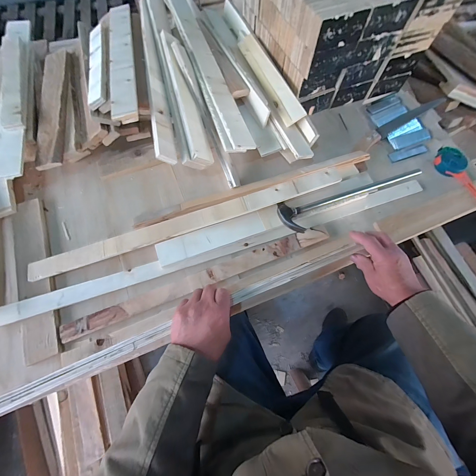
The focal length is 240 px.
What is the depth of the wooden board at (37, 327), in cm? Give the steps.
Opposite edges: (26, 200), (43, 360)
Actual size across the view ≈ 32.8 cm
Size in the image = sqrt((43 - 26)^2 + (360 - 200)^2) = 161 px
Distance from the camera = focal length * actual size / size in the image = 240 * 32.8 / 161 = 48.9 cm
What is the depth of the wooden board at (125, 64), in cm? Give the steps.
Opposite edges: (117, 7), (125, 124)
Actual size across the view ≈ 27.7 cm
Size in the image = sqrt((125 - 117)^2 + (124 - 7)^2) = 117 px
Distance from the camera = focal length * actual size / size in the image = 240 * 27.7 / 117 = 56.8 cm
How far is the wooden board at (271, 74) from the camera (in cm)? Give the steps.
Opposite edges: (242, 37), (297, 122)
Actual size across the view ≈ 26.8 cm
Size in the image = sqrt((297 - 242)^2 + (122 - 37)^2) = 101 px
Distance from the camera = focal length * actual size / size in the image = 240 * 26.8 / 101 = 63.7 cm
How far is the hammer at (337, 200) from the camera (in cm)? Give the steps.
Opposite edges: (276, 209), (421, 173)
Actual size across the view ≈ 34.1 cm
Size in the image = sqrt((421 - 276)^2 + (209 - 173)^2) = 149 px
Distance from the camera = focal length * actual size / size in the image = 240 * 34.1 / 149 = 54.9 cm
